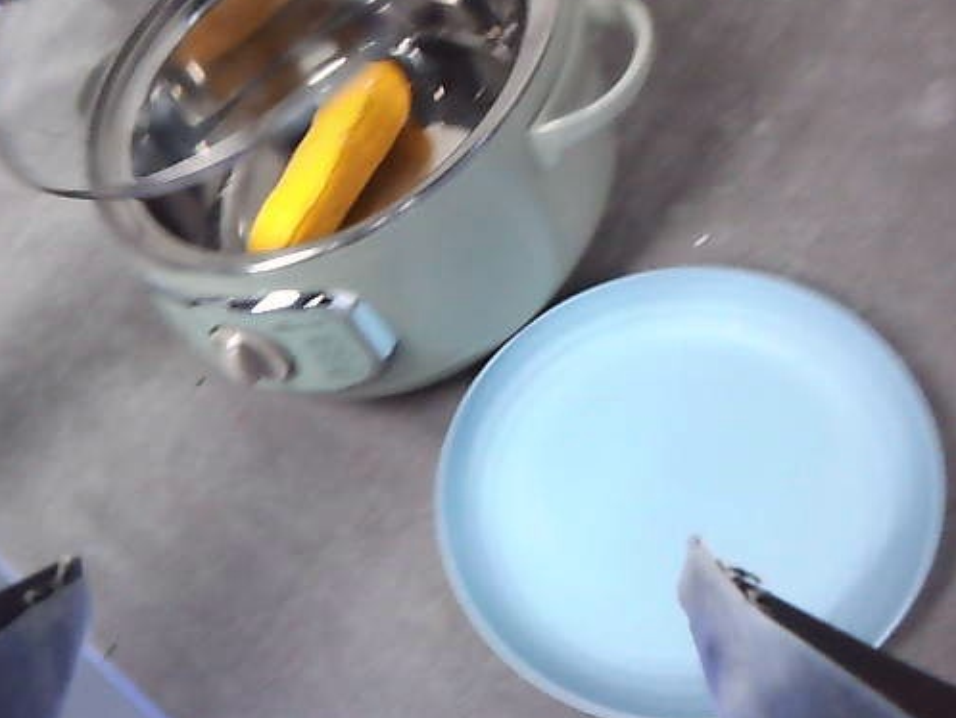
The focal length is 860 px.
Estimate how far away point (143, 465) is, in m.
0.503
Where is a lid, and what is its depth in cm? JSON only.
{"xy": [139, 71], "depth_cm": 44.4}
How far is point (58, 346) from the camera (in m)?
0.576
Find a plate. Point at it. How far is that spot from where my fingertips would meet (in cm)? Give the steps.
Where the fingertips would meet: pixel (394, 580), depth ≈ 13.4 cm
Plate: pixel (718, 406), depth ≈ 38.7 cm
Forward = object depth - fingertip depth = 38.7 - 13.4 = 25.3 cm
Right of the fingertips ≈ 14.4 cm
Down from the fingertips ≈ -2.9 cm
Distance = √(forward² + right² + down²) = √(25.3² + 14.4² + (-2.9)²) = 29.3 cm
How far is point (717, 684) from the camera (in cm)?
12.0
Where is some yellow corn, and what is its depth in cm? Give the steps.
Pixel: (356, 127)
Opposite edges: (301, 142), (365, 184)
Size in pixels = √((365 - 301)² + (184 - 142)²) = 77 px
Actual size ≈ 3.9 cm
Distance = focal length · actual size / size in pixels = 860 · 3.9 / 77 = 43.6 cm
